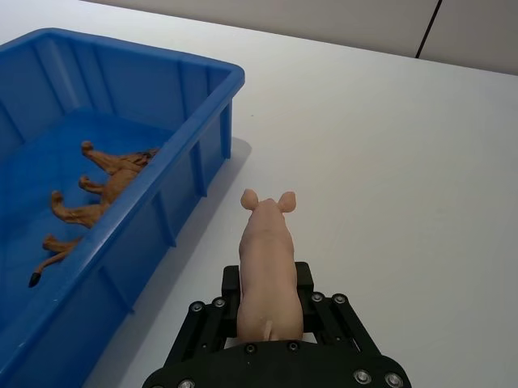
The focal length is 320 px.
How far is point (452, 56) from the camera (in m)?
0.425
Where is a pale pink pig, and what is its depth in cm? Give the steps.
Location: (267, 259)
Edges: (239, 265), (295, 265)
Size in the image = 295 - 239 = 56 px
True size: about 2.6 cm
Distance = focal length * true size / size in the image = 320 * 2.6 / 56 = 14.9 cm
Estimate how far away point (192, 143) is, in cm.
17.8
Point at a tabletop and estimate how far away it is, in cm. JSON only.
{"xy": [421, 179], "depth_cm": 26.7}
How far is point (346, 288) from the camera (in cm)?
19.5
